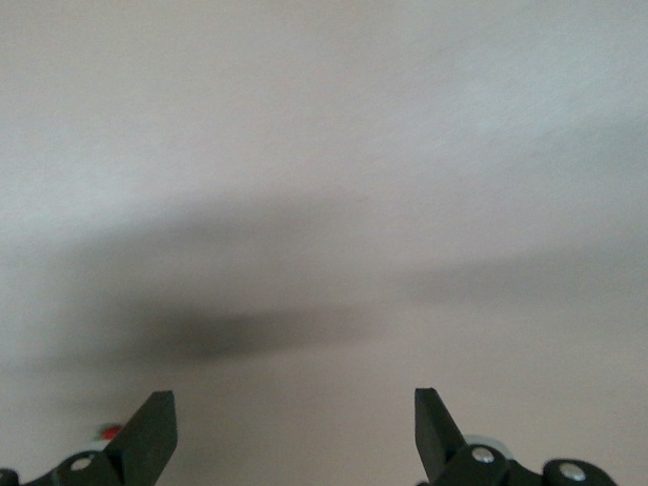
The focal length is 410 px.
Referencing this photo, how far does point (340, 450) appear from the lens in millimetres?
334

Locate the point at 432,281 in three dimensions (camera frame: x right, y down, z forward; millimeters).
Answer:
(81, 29, 303)

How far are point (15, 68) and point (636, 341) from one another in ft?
1.646

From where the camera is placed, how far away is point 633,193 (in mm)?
280

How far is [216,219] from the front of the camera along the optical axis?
0.307 meters

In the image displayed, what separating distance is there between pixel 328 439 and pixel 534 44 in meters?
0.329

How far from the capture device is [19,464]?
14.22 inches

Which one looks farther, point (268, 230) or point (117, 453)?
point (268, 230)

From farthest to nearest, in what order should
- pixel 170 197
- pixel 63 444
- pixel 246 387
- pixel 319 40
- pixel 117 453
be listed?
pixel 63 444 > pixel 246 387 > pixel 170 197 > pixel 319 40 > pixel 117 453

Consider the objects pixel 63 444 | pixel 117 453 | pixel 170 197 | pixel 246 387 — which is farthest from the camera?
pixel 63 444

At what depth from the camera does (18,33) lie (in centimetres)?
29.2

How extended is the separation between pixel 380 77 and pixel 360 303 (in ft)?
0.534

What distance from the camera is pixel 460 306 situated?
30.5cm

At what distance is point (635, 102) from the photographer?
269mm

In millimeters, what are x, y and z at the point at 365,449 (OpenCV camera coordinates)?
(34, 170, 332)

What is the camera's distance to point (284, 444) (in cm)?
33.7

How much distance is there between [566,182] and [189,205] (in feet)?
0.891

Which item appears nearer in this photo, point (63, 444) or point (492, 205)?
point (492, 205)

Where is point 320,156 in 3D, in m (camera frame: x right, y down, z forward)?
(-0.003, -0.062, 0.292)

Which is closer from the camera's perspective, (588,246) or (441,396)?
(588,246)

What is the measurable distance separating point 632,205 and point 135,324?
0.383 metres

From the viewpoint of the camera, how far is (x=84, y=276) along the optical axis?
12.73 inches

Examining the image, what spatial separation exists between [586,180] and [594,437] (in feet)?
0.660
